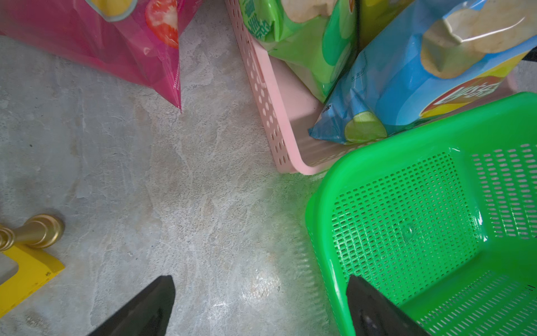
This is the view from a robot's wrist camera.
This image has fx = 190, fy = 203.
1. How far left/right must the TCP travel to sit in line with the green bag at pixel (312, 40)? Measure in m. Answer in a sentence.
Relative to the jaws, the side-to-side position of the green bag at pixel (312, 40) is 0.039 m right.
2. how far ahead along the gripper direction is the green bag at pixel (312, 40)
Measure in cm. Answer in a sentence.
The forward offset of the green bag at pixel (312, 40) from the gripper's fingertips along the gripper's pointing direction is 11.2 cm.
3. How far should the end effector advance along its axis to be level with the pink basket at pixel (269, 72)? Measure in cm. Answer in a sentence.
Along the tool axis, the pink basket at pixel (269, 72) sits beyond the tool tip by 11.8 cm.
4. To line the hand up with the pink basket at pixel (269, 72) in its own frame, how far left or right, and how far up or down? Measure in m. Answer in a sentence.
In the end effector's frame, pointing the fingers straight at the pink basket at pixel (269, 72) calls for a shift of 0.006 m right and 0.088 m up.
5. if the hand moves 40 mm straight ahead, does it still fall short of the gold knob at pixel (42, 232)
Yes.
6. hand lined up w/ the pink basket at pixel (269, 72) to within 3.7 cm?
No.
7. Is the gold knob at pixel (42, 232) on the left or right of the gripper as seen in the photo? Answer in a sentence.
With the gripper as reference, the gold knob at pixel (42, 232) sits to the left.
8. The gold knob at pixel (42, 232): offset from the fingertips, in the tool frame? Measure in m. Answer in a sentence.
The fingertips will meet the gold knob at pixel (42, 232) after a gripper-frame move of 0.202 m left, 0.034 m down and 0.068 m forward.
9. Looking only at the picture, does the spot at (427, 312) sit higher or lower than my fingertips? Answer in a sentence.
In the picture, the spot at (427, 312) appears lower than the fingertips.
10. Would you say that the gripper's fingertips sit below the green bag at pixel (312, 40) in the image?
Yes.
